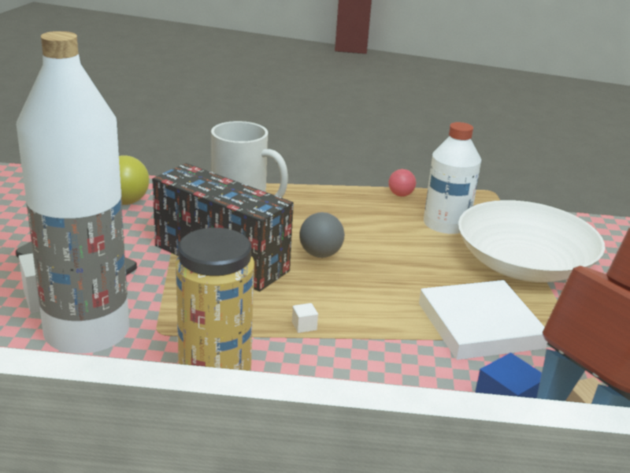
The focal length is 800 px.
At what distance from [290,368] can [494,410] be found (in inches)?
16.66

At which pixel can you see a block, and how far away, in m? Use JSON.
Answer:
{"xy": [305, 318], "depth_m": 0.855}

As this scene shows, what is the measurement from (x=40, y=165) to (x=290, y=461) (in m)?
0.41

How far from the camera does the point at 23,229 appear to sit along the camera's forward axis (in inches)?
40.24

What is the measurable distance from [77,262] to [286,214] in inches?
10.04

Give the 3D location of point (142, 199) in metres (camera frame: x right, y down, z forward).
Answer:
(-0.239, -0.051, 1.115)

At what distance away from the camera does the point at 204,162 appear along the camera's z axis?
2885 millimetres

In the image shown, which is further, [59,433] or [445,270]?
[445,270]

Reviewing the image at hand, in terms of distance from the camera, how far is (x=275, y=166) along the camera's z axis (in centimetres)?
289.2

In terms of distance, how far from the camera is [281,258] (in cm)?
94.4

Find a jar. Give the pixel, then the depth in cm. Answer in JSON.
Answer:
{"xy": [215, 299], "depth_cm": 70.7}

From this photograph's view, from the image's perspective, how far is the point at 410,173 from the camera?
1.15 meters

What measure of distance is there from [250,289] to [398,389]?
333 mm

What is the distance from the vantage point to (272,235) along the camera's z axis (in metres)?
0.91

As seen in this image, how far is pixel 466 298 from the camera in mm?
903

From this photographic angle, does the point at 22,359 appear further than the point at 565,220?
No

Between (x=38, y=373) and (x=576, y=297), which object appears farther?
(x=576, y=297)

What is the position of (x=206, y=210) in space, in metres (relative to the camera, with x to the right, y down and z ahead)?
(-0.125, -0.030, 0.925)

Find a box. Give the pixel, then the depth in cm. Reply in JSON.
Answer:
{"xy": [482, 319], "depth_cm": 86.7}

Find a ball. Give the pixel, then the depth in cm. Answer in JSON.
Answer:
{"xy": [321, 235], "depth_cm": 96.8}

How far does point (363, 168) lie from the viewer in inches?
115.24
